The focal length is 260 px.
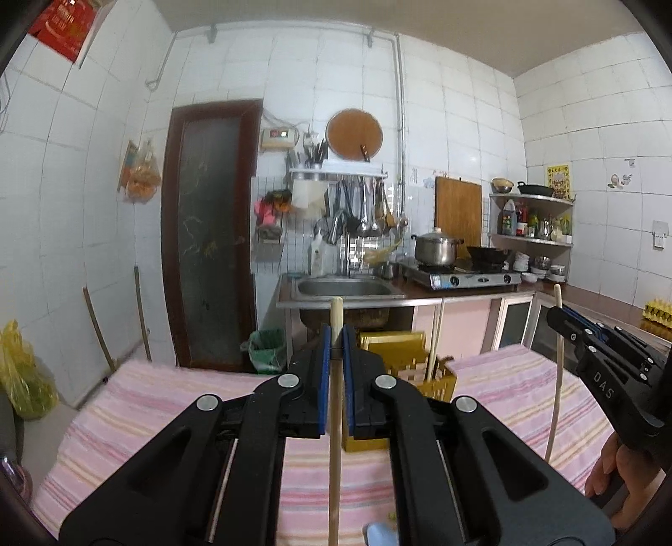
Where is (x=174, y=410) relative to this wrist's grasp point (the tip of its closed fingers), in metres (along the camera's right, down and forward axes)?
(-0.283, 0.217, 0.209)

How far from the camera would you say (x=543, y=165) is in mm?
1590

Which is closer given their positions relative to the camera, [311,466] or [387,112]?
[311,466]

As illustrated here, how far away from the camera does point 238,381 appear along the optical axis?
0.47 m

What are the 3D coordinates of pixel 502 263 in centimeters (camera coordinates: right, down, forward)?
(106.0, -2.7, 140.5)

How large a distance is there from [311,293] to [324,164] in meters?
0.79

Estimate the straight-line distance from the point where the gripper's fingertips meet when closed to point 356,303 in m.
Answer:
0.96

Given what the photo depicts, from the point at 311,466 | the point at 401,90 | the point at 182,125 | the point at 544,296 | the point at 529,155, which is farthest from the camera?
the point at 529,155

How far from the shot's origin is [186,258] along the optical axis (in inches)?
59.24

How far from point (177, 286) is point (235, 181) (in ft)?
2.62

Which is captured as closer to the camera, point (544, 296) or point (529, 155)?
point (544, 296)

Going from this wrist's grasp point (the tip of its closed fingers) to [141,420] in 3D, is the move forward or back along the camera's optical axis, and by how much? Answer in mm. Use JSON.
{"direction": "forward", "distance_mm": 158}

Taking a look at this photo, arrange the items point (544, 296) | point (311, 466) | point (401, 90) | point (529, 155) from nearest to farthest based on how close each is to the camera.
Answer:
point (311, 466), point (544, 296), point (401, 90), point (529, 155)

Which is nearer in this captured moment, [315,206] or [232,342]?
[315,206]

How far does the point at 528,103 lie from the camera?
156.3 cm

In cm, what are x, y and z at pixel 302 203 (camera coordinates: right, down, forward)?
(-18.4, -34.9, 138.2)

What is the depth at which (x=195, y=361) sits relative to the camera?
64.00 inches

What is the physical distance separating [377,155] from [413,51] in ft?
3.48

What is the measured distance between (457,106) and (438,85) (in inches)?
8.90

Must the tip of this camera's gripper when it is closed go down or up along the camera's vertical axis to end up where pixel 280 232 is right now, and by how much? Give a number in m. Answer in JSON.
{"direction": "up", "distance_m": 0.232}

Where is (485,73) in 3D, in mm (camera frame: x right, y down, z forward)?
(1391, -1800, 1594)

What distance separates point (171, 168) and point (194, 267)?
2.261ft

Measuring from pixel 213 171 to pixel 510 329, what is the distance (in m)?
2.11

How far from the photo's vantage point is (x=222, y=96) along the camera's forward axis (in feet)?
4.37

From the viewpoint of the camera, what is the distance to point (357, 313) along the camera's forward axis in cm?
118.3

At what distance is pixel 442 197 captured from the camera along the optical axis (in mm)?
1676

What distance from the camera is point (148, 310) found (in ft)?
4.87
